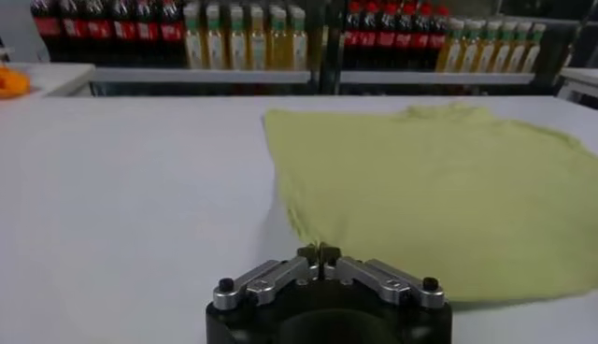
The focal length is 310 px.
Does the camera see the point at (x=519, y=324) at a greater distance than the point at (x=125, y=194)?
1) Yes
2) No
2)
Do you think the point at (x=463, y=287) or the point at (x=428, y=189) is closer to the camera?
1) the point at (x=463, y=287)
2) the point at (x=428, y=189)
1)
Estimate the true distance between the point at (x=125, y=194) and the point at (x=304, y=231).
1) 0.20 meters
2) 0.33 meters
1)
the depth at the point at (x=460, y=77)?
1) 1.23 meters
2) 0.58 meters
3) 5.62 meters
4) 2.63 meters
1)
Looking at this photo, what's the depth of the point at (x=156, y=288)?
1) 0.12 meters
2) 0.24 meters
2)
